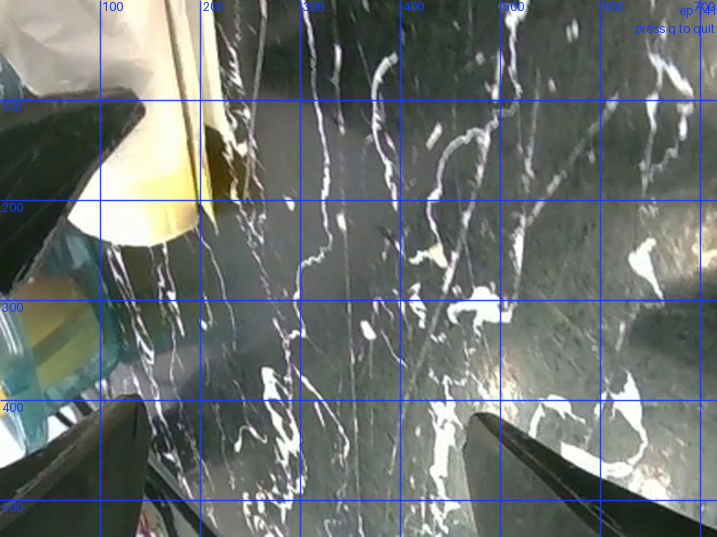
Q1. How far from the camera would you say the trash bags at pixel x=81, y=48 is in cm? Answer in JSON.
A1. {"estimate_cm": 23.7}

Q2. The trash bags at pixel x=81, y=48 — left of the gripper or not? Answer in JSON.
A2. {"estimate": true}

